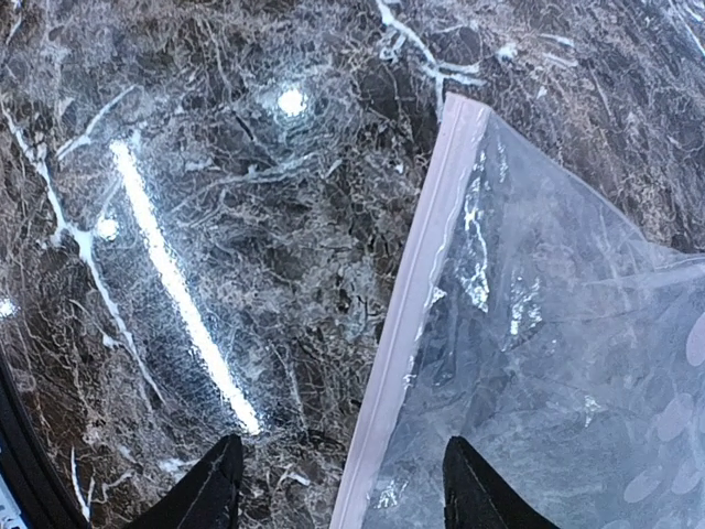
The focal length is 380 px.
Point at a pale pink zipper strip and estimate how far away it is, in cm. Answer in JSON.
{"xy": [466, 116], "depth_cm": 12.4}
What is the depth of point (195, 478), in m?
0.070
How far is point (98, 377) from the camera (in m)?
0.179
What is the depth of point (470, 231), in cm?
17.2
